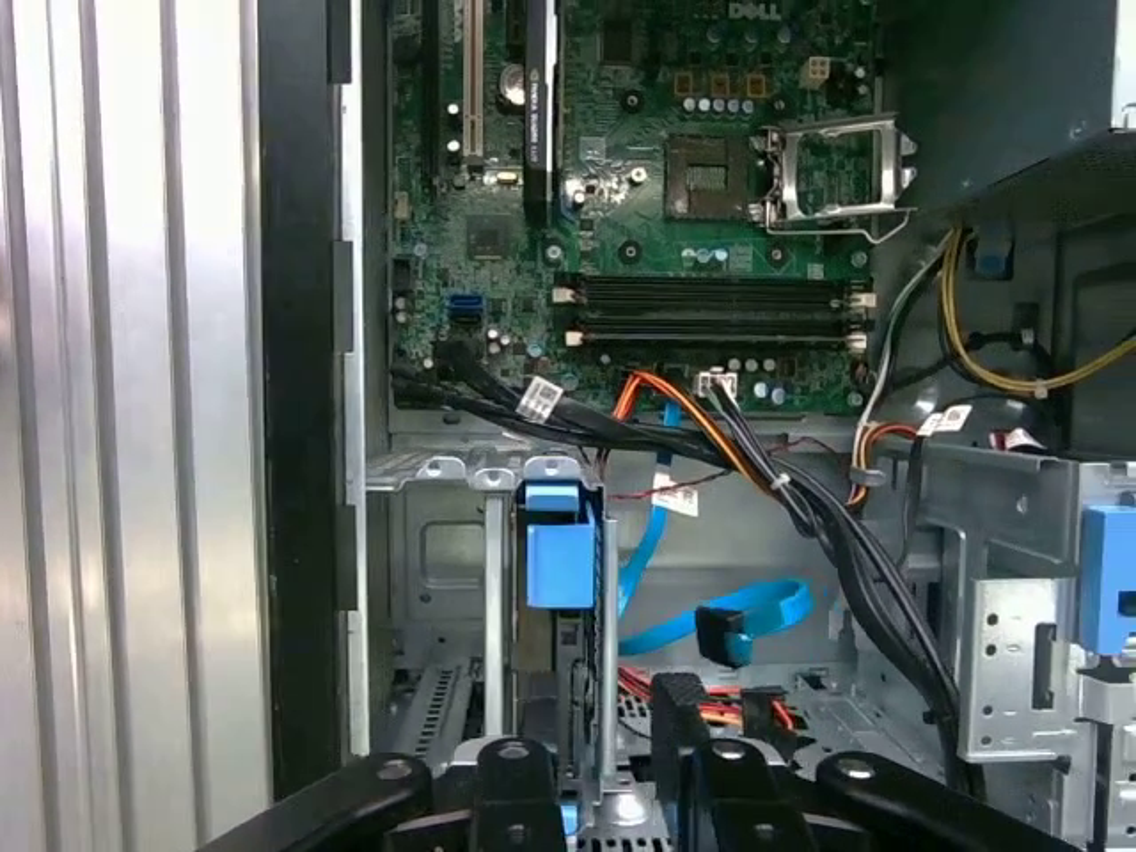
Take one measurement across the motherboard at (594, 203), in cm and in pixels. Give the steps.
Actual span ≈ 22.3 cm
Opposite edges: (392, 201), (852, 207)
Span in the image = √((852 - 392)² + (207 - 201)²) = 460 px
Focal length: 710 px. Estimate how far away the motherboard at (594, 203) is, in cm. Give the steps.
Distance from the camera = focal length · actual span / span in the image = 710 · 22.3 / 460 = 34.4 cm
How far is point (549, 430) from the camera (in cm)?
29.8
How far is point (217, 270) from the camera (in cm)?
36.7
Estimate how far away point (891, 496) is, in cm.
33.0
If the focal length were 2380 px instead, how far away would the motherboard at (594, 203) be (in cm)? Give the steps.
Distance from the camera = focal length · actual span / span in the image = 2380 · 22.3 / 460 = 115.4 cm
